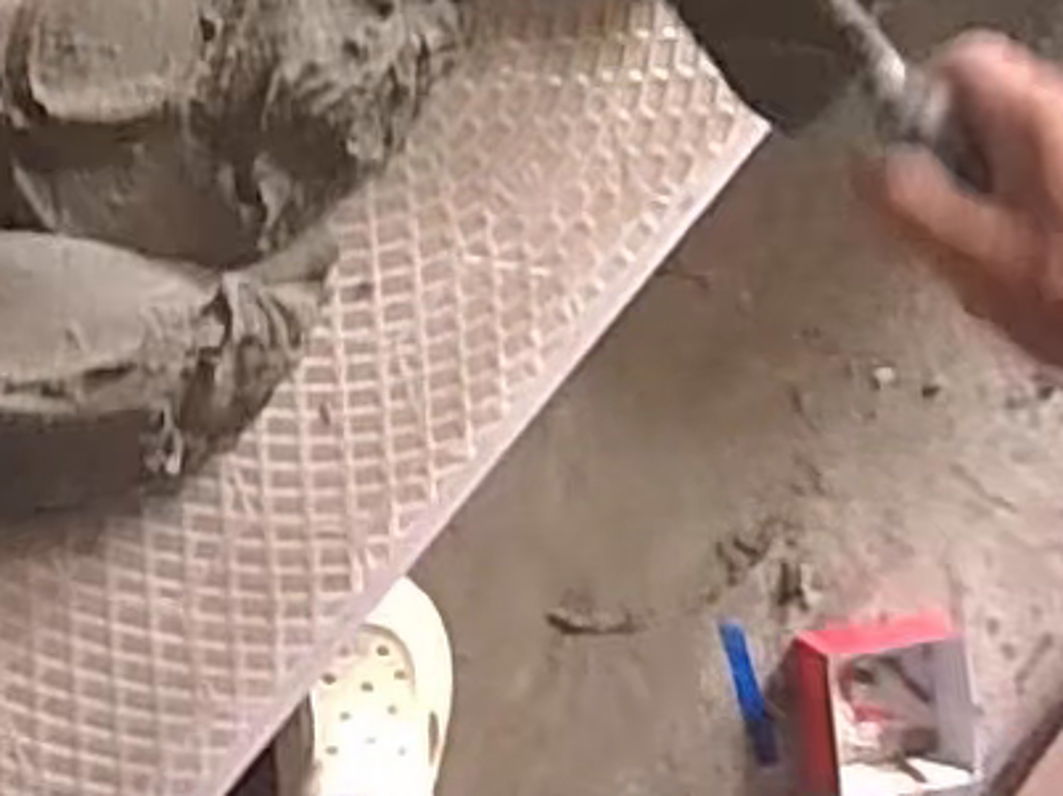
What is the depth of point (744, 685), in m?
1.20
